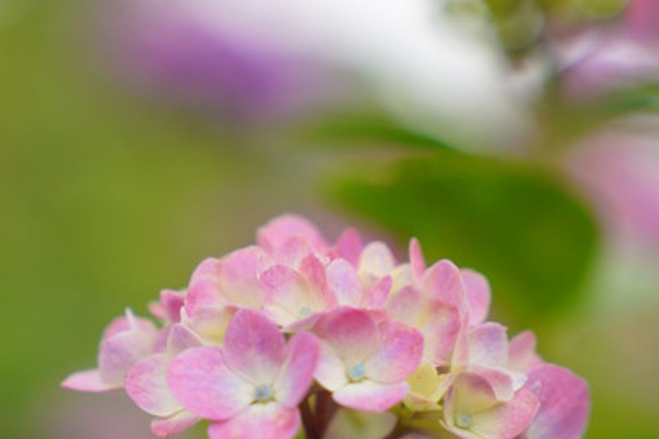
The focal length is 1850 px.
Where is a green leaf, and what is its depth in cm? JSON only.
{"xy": [486, 224], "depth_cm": 62.4}
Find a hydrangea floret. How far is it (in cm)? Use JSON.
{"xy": [348, 358], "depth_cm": 39.0}
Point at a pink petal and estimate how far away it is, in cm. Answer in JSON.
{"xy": [255, 431], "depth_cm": 37.8}
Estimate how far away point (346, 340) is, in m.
0.388
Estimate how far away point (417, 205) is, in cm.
62.2
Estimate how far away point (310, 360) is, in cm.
38.0
